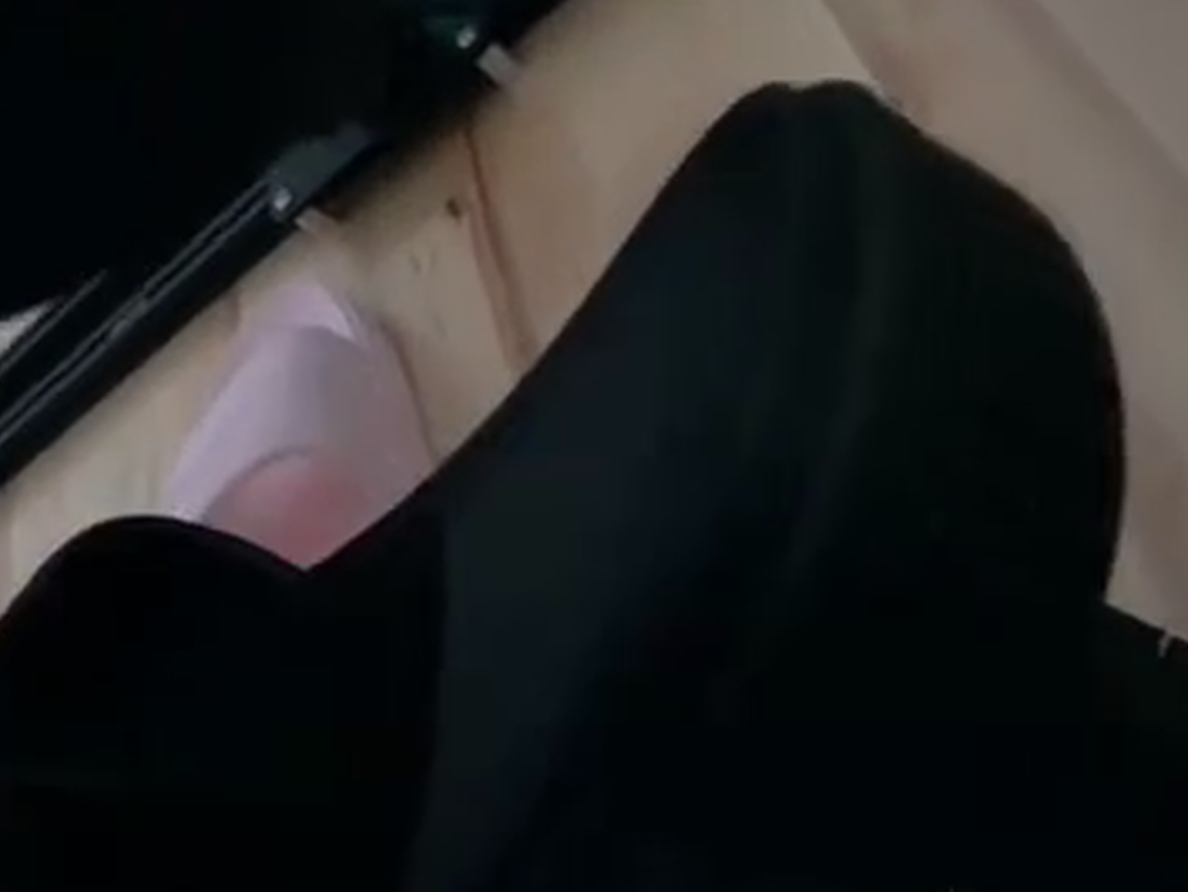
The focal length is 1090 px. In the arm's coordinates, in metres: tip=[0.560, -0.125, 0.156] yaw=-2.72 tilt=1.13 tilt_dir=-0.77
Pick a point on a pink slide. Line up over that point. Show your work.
Pink slide: pixel (303, 457)
Where the gripper would land: (654, 560)
Error right in the image: about -0.176 m
Error up in the image: about 0.124 m
Image right, in the arm's axes = (cos(yaw), sin(yaw)) = (cos(-2.72), sin(-2.72)) = (-0.912, -0.409)
Image up, in the arm's axes = (-sin(yaw), cos(yaw)) = (0.409, -0.912)
Move = error right * image right + error up * image up = -0.176 * (-0.912, -0.409) + 0.124 * (0.409, -0.912) = (0.211, -0.041) m
Target = tip + move = (0.560, -0.125) + (0.211, -0.041) = (0.771, -0.166) m
Distance to move = sqrt(0.211^2 + (-0.041)^2) = 0.215 m
Lined up already (within 0.02 m)? 0.215 >= 0.02, so no
